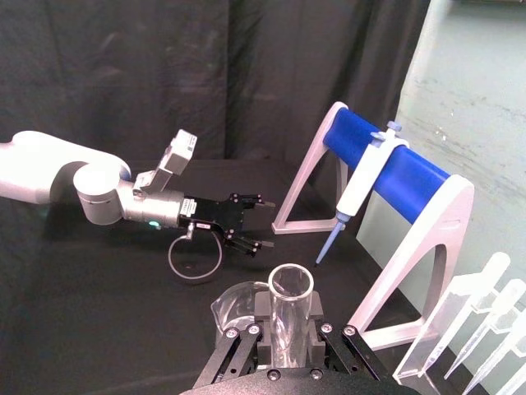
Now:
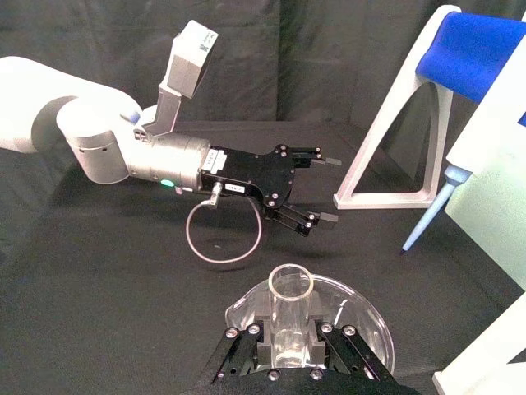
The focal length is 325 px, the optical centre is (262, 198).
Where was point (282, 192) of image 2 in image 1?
[236, 228]
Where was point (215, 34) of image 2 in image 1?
[196, 137]
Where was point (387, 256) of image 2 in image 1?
[309, 267]
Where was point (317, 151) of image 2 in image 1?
[259, 197]
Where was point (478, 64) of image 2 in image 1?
[355, 147]
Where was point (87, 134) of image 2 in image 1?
[99, 193]
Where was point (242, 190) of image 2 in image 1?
[208, 227]
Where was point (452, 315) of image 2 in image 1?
[349, 304]
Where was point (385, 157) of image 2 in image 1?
[311, 190]
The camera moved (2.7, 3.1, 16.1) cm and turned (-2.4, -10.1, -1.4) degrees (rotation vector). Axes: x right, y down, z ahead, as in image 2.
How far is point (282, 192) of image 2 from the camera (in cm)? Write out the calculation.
In image 1: (236, 228)
Lens distortion: small
Corrected for the turn = (236, 228) rotated by (2.4, 10.1, 1.4) degrees = (293, 214)
Disparity in y = 214 − 192 = 22 px
Pixels from centre = 214 − 198 = 16 px
Depth = (focal length × move down − pixels from centre × move ahead) / disparity = (325 × 3.1 − 16 × 16.1) / 22 = (1007.5 − 257.6) / 22 = 749.9 / 22 = 34.1 cm
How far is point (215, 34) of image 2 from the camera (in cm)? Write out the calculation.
In image 1: (196, 137)
Lens distortion: small
Corrected for the turn = (196, 137) rotated by (2.4, 10.1, 1.4) degrees = (256, 123)
Disparity in y = 123 − 34 = 89 px
Pixels from centre = 123 − 198 = -75 px
Depth = (focal length × move down − pixels from centre × move ahead) / disparity = (325 × 3.1 − (-75) × 16.1) / 89 = (1007.5 − (-1207.5)) / 89 = 2215 / 89 = 24.9 cm
